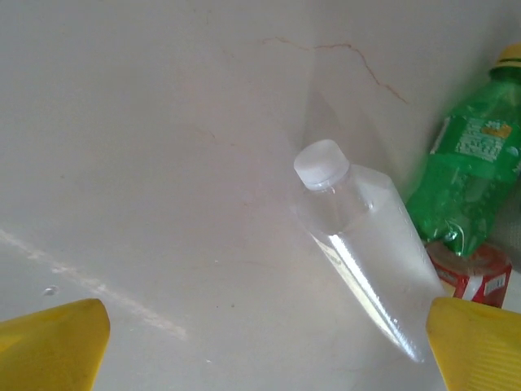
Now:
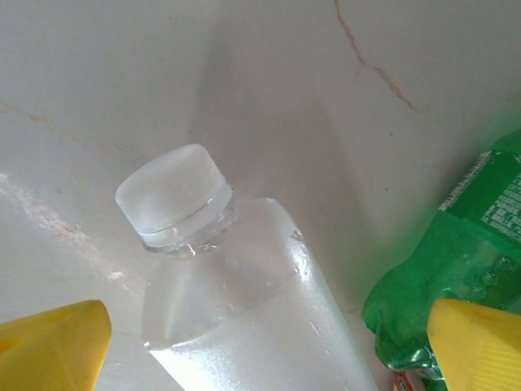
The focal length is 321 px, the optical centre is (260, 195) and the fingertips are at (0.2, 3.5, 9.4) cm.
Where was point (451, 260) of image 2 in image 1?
[442, 182]
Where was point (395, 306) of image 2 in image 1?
[420, 213]
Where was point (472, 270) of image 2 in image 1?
[454, 185]
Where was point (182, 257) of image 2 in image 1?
[328, 193]
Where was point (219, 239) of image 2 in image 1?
[343, 184]
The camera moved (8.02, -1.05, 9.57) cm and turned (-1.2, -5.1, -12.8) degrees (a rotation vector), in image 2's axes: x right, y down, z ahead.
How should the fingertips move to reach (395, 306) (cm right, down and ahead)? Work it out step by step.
Match in image 1: (420, 213)
Lens distortion: small
Without the rotation = (420, 213) rotated by (1.2, 5.1, 12.8) degrees = (449, 247)
Parallax in y = 247 - 306 = -59 px
Pixels from centre = 247 - 195 = 52 px
Depth = (focal length * move down - pixels from centre * move ahead) / parallax = (321 * (-1.05) - 52 * 9.57) / (-59) = (-337.05 - 497.64) / (-59) = -834.69 / (-59) = 14.1 cm
Right of the camera = (x - centre x) * depth / focal length = (395 - 260) * 14.1 / 321 = 5.9 cm
Down from the camera = (y - centre y) * depth / focal length = (306 - 195) * 14.1 / 321 = 4.9 cm
Offset = (right, down, depth) - fingertips = (5.9, 4.9, 14.1) - (0.2, 3.5, 9.4) = (5.7, 1.4, 4.7) cm
Would the fingertips close on that exact spot? no
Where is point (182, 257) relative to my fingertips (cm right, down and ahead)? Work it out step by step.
Match in image 1: (328, 193)
Lens distortion: small
Without the rotation = (328, 193) rotated by (1.2, 5.1, 12.8) degrees = (358, 205)
Parallax in x = 358 - 182 = 176 px
Pixels from centre = 358 - 260 = 98 px
Depth = (focal length * move right - pixels from centre * move ahead) / parallax = (321 * 8.02 - 98 * 9.57) / 176 = (2574.42 - 937.86) / 176 = 1636.56 / 176 = 9.3 cm
Right of the camera = (x - centre x) * depth / focal length = (182 - 260) * 9.3 / 321 = -2.3 cm
Down from the camera = (y - centre y) * depth / focal length = (257 - 195) * 9.3 / 321 = 1.8 cm
Offset = (right, down, depth) - fingertips = (-2.3, 1.8, 9.3) - (0.2, 3.5, 9.4) = (-2.5, -1.7, -0.1) cm
Would the fingertips close on that exact spot? maybe
